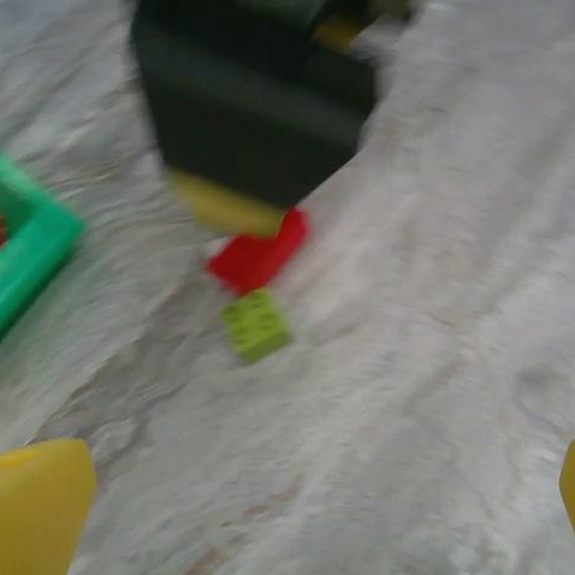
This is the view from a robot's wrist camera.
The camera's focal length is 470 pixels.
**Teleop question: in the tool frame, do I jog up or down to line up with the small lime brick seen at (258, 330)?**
down

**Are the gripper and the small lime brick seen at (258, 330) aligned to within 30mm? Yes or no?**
no

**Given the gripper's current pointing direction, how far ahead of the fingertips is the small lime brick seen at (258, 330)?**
15.9cm

